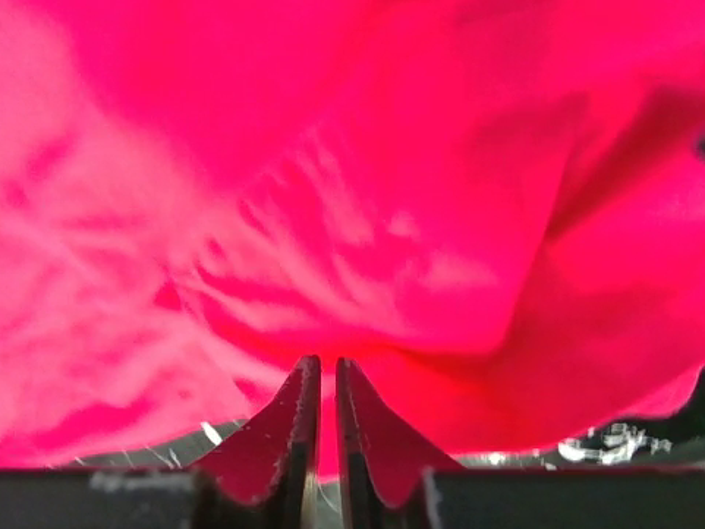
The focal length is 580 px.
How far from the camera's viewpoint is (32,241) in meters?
0.211

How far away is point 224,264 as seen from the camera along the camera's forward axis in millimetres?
195

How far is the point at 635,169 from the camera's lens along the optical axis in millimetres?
157

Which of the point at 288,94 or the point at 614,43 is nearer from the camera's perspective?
the point at 614,43

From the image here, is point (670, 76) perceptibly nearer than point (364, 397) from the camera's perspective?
No

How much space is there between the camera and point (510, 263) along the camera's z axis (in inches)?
6.66

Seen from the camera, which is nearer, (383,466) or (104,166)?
(383,466)

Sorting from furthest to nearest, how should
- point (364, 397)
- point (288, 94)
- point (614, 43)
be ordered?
point (288, 94) > point (614, 43) > point (364, 397)

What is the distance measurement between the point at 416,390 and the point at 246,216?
0.081 metres

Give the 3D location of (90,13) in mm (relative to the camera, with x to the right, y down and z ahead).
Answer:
(-70, -67, 154)

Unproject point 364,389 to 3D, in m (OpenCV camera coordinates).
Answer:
(0.002, 0.027, 0.123)

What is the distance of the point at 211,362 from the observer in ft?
0.789

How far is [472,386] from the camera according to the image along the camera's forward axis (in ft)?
0.609

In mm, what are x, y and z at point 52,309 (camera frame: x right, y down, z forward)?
(-126, 19, 234)

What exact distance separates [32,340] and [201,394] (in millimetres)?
77

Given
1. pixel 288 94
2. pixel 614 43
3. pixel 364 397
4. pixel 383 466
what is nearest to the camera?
pixel 383 466

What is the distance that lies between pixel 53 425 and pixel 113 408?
0.038 m

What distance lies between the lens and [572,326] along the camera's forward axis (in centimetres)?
17.5

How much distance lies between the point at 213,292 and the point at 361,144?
0.077 m

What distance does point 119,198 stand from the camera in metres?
0.186

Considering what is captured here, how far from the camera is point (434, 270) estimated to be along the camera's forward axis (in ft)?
0.577

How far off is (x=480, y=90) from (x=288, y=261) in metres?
0.081

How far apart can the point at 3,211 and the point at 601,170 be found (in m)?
0.202
